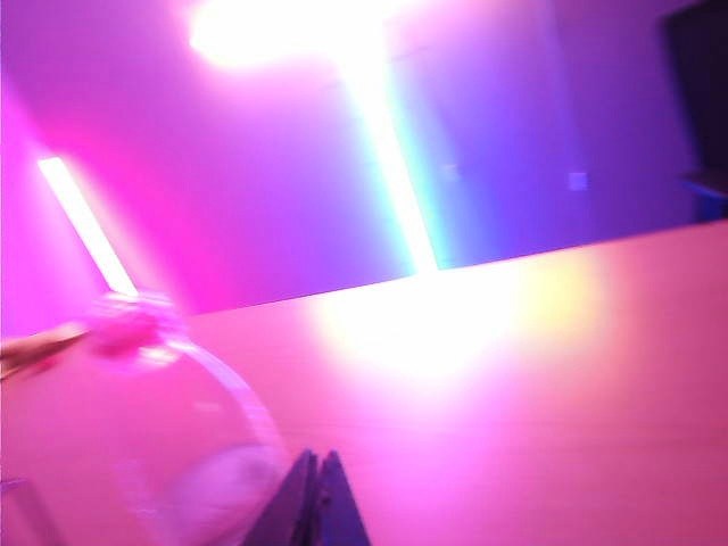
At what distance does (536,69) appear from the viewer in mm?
1701

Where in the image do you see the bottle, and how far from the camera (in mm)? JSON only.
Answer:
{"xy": [172, 421], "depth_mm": 621}

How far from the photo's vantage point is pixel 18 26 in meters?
2.252

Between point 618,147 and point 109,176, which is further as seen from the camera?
point 109,176

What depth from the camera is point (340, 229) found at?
2.151 metres

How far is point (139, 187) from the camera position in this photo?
7.774 ft

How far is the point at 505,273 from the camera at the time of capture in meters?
0.733

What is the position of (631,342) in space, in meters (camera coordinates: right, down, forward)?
(0.241, 0.066, 0.480)

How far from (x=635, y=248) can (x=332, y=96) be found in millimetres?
1503

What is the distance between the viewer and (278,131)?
6.786 ft

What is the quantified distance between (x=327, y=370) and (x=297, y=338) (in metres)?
0.141

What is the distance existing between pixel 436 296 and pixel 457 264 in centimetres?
133.3

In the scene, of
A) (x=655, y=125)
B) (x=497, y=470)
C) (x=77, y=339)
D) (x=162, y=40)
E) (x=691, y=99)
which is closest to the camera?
(x=497, y=470)

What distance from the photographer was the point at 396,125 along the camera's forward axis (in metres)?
1.922

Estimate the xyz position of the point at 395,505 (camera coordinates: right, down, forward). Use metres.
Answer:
(0.018, 0.172, 0.382)

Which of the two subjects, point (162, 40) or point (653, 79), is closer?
point (653, 79)

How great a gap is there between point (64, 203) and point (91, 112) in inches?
19.40

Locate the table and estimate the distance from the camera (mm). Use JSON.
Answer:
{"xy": [546, 375], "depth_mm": 474}

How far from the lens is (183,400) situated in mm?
668
